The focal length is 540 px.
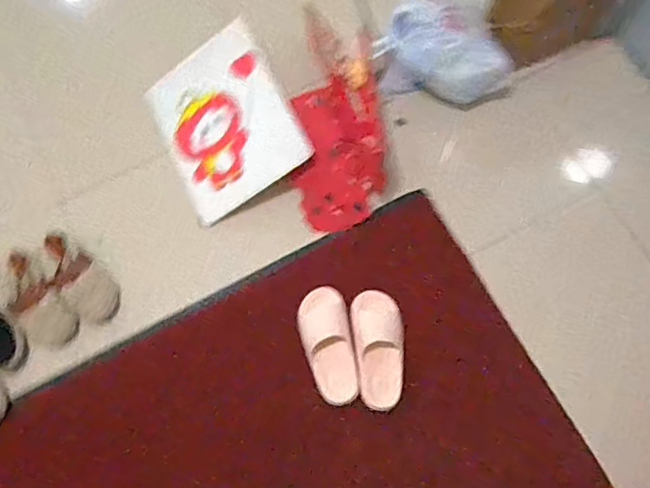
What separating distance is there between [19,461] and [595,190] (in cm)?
147.6

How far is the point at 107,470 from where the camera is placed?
1.151 m

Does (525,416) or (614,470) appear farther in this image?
(614,470)

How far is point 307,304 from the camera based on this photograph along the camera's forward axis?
3.931 ft

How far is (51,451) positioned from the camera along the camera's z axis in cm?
113.7

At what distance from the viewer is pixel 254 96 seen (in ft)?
4.134

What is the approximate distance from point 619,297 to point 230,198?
99.0 cm

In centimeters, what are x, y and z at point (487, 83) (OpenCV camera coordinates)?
(39.0, -38.6, 130.8)

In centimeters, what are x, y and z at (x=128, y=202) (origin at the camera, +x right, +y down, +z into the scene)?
(-46.3, -9.8, 125.6)

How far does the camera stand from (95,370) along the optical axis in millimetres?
1185

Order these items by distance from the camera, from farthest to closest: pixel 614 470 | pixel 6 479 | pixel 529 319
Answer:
pixel 529 319 > pixel 614 470 > pixel 6 479

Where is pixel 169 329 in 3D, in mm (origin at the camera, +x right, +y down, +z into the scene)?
(-359, 198, 1232)

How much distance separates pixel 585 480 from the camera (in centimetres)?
113.2

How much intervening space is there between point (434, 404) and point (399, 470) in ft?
0.510

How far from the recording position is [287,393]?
1194 millimetres

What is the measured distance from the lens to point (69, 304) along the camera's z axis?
1183 mm

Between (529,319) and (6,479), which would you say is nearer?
(6,479)

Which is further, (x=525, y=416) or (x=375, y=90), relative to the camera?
(x=375, y=90)

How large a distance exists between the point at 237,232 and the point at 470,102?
655mm

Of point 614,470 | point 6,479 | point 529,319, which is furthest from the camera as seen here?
point 529,319

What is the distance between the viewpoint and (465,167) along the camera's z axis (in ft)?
4.642

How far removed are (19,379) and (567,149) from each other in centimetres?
140.5

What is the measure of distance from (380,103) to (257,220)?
0.426 meters
